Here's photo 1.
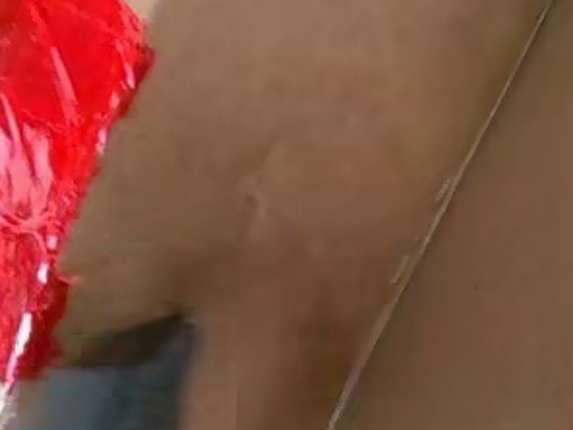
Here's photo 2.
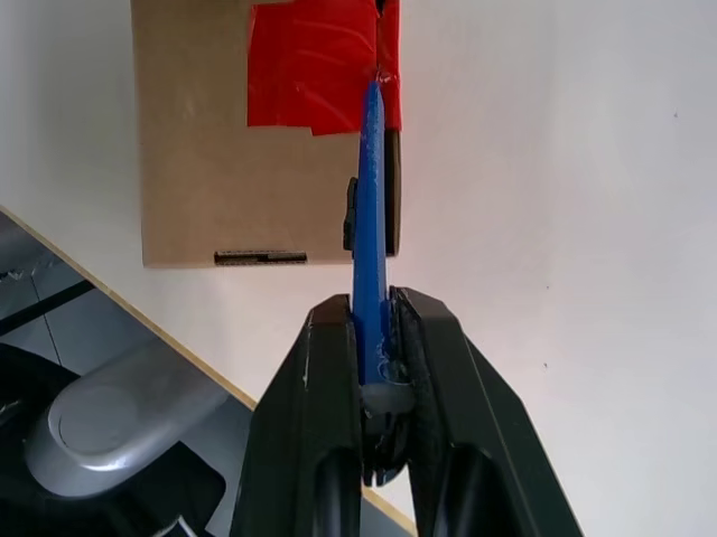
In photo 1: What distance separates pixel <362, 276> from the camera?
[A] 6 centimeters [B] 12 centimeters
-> [B] 12 centimeters
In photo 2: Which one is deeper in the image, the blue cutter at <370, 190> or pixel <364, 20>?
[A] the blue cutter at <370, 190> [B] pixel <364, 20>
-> [B] pixel <364, 20>
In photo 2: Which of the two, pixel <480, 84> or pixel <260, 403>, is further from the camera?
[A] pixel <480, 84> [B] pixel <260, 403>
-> [A] pixel <480, 84>
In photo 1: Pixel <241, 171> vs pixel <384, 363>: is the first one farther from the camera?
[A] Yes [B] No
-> [B] No
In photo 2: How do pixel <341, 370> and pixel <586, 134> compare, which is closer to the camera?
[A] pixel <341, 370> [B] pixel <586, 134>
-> [A] pixel <341, 370>
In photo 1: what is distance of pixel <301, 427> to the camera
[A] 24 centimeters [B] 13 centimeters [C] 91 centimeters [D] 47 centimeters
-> [B] 13 centimeters
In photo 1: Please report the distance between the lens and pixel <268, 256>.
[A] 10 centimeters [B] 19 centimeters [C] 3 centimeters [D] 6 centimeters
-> [A] 10 centimeters
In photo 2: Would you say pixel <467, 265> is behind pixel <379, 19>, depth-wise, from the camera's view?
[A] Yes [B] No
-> [A] Yes
